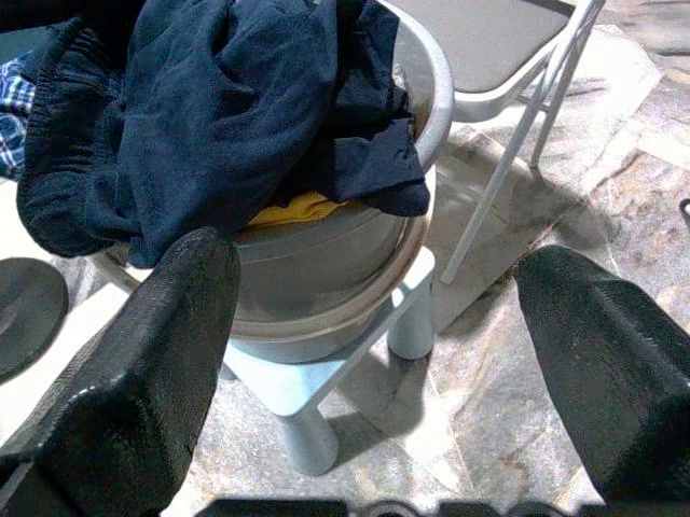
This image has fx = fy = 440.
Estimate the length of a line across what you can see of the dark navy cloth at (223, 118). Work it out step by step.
True size ≈ 20.9 cm
Edge pixels: (26, 154), (395, 87)
Size in the image = √((395 − 26)² + (154 − 87)²) = 375 px
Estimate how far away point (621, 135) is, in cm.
106.7
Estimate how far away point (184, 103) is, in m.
0.202
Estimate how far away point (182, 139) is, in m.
0.201
